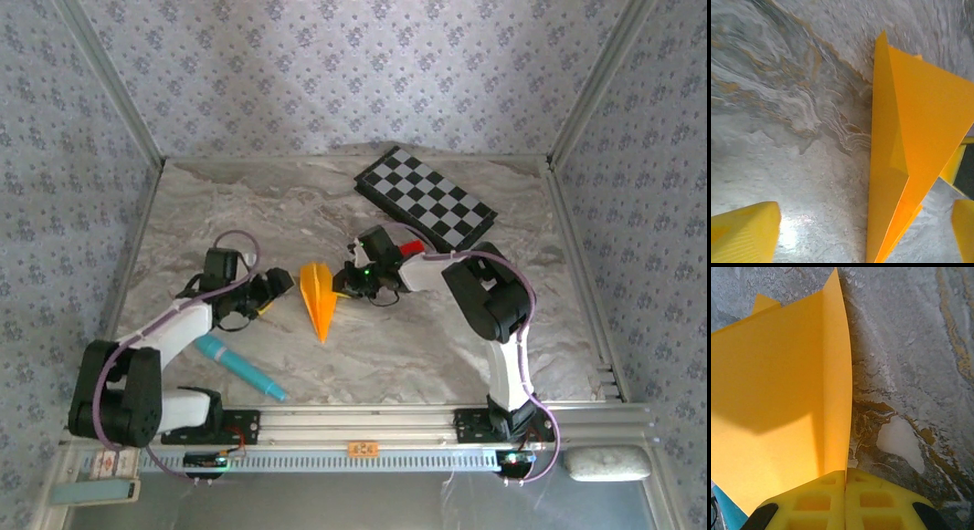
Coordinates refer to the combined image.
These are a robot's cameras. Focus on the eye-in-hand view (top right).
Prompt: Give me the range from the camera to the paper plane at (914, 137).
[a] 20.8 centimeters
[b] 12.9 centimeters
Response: b

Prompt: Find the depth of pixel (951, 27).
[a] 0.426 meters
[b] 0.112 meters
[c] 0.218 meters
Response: c

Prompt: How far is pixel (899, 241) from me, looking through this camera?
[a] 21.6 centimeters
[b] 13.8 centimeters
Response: a

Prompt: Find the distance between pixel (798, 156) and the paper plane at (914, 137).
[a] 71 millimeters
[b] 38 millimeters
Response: a

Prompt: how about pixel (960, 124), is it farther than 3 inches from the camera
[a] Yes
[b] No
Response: a

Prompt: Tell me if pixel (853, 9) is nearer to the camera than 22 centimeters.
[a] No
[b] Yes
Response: b

